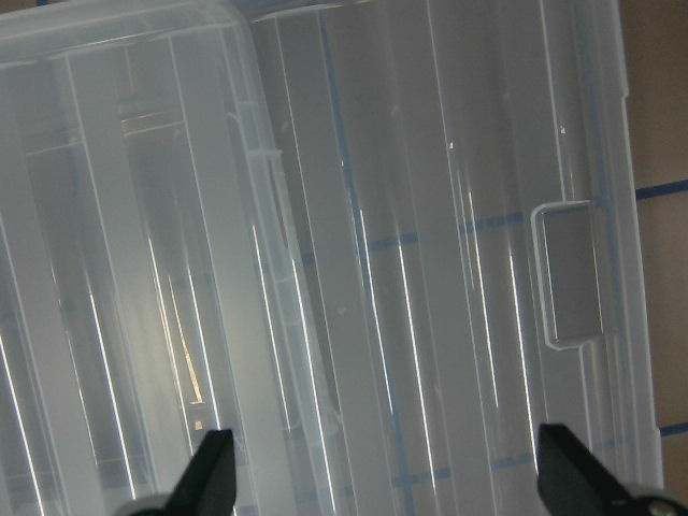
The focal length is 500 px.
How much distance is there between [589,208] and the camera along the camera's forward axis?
1.533 feet

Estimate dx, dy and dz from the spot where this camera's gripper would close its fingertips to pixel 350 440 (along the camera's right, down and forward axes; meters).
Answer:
(-0.007, 0.121, 0.330)

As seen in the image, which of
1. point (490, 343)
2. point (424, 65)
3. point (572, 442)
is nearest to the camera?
point (572, 442)

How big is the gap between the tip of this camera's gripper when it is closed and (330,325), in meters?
0.318

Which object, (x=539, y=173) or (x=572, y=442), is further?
(x=539, y=173)

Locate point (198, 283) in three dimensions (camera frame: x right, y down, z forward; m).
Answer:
(-0.138, 0.024, 0.467)

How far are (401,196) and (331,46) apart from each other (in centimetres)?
14.8

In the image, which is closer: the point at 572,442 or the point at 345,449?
the point at 572,442

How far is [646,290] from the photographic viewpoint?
47.6cm

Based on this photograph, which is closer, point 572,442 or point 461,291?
point 572,442

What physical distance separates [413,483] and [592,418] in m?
0.188

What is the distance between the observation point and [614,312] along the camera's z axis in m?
0.479

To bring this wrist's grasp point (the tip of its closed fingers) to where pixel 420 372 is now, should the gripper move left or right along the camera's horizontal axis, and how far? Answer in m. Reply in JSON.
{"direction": "right", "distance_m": 0.060}

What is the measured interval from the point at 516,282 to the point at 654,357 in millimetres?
156

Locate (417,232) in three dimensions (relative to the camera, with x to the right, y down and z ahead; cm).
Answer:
(6.7, -2.4, 46.9)

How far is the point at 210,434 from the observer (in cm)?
14.3

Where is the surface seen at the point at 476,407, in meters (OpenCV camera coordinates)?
(0.128, 0.147, 0.489)

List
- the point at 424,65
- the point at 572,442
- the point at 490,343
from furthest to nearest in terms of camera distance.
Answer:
1. the point at 490,343
2. the point at 424,65
3. the point at 572,442

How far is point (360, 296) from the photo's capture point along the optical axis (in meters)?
0.475

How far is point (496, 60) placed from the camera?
452 millimetres

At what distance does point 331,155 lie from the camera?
0.461 m

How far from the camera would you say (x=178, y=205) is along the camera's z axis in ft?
1.500

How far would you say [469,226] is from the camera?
469 mm

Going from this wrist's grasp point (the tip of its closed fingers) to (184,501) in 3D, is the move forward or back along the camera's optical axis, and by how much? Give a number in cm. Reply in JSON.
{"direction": "back", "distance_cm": 4.9}

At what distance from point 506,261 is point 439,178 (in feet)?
0.333

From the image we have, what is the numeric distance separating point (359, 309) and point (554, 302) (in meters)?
0.186

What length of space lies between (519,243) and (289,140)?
0.235m
